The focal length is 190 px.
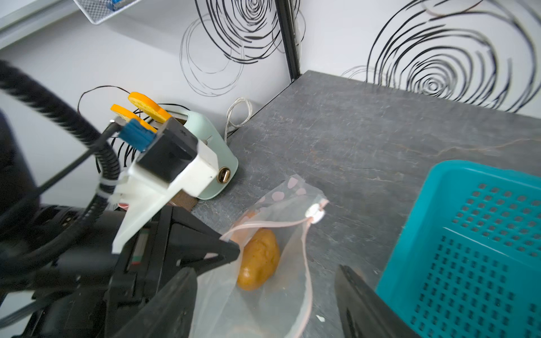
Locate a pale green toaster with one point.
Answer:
(214,137)

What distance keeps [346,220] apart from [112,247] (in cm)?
33.3

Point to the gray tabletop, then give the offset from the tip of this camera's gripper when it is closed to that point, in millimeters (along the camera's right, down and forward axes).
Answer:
(380, 131), offset (265, -128, 340)

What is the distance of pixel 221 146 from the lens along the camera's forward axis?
0.42 meters

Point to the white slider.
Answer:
(314,215)

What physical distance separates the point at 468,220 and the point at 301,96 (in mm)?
483

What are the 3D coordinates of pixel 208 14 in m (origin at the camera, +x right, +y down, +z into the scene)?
(-0.148, -0.373, 0.492)

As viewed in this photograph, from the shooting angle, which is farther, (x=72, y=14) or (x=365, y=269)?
(x=72, y=14)

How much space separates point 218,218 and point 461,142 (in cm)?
51.3

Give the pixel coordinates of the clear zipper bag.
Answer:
(222,304)

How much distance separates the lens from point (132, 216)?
0.450 ft

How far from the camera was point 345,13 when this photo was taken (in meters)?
0.51

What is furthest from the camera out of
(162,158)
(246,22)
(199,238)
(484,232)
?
(246,22)

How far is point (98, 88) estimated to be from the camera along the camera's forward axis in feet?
1.38

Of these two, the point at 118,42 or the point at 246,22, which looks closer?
the point at 118,42

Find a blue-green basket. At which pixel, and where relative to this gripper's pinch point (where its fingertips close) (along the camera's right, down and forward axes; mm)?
(468,234), offset (289, 38, 173)

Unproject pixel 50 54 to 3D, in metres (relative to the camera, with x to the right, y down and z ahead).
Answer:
(-0.410, -0.201, 0.359)

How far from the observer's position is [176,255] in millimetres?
154

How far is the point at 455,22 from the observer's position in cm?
36.4

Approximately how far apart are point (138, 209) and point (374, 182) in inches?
15.13

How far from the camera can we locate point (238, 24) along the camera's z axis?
1.793ft

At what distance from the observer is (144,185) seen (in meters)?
0.13
